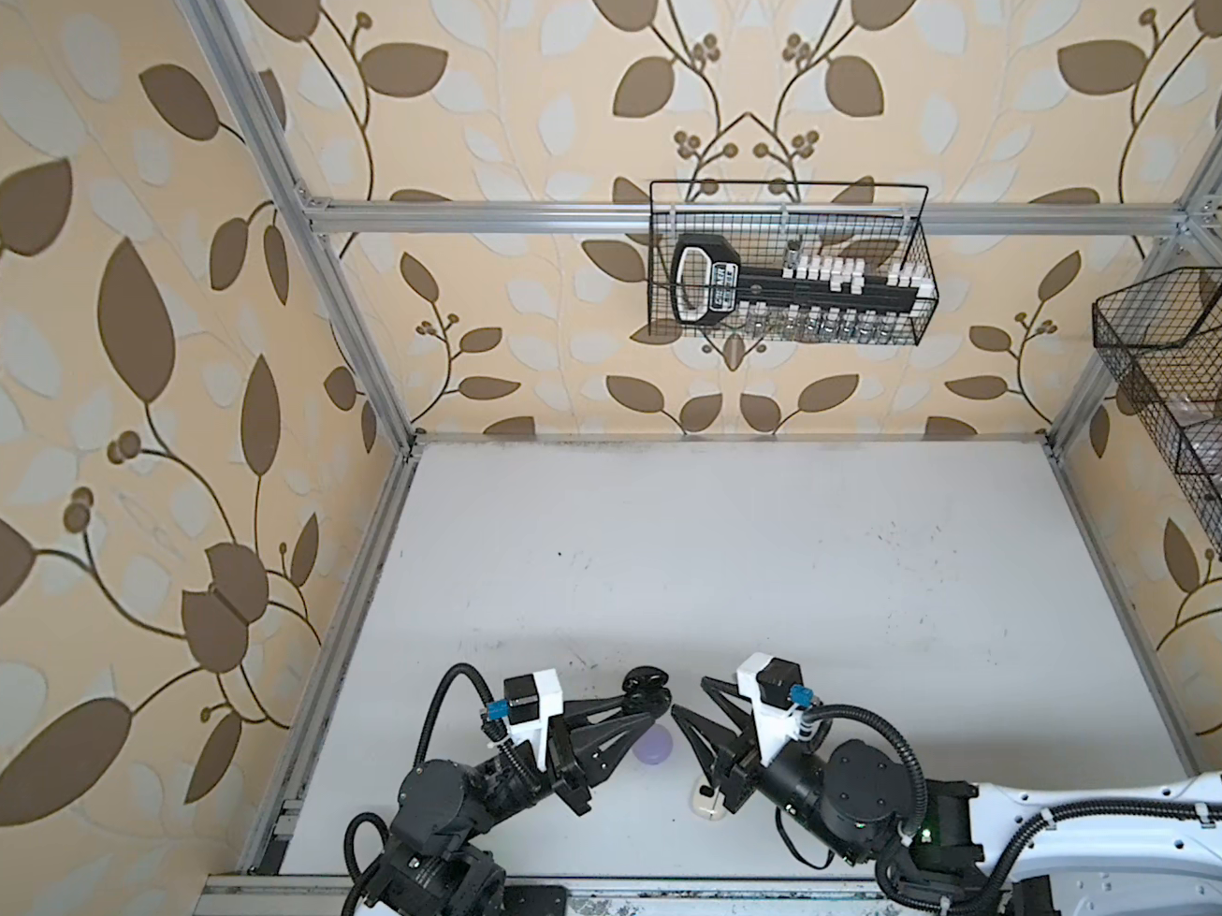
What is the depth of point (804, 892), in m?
0.78
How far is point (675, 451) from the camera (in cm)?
121.8
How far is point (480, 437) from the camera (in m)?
1.25
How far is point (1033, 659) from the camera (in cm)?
95.3
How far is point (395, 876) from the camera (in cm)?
59.7
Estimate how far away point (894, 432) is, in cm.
125.6
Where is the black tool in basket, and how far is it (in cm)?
(708, 284), 85.1 cm
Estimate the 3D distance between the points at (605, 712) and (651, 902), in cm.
27.0
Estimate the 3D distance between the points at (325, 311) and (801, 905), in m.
1.03
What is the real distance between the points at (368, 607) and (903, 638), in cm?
78.8
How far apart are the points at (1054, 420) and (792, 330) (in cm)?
62.6
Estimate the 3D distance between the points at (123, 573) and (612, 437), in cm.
73.3
